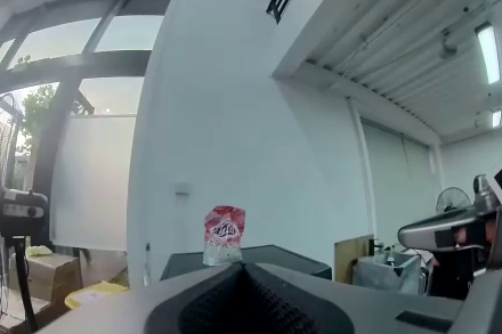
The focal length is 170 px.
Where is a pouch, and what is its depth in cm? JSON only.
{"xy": [224, 234], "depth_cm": 77.2}
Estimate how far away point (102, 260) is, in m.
1.255
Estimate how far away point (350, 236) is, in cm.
162.6
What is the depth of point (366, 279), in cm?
133.1
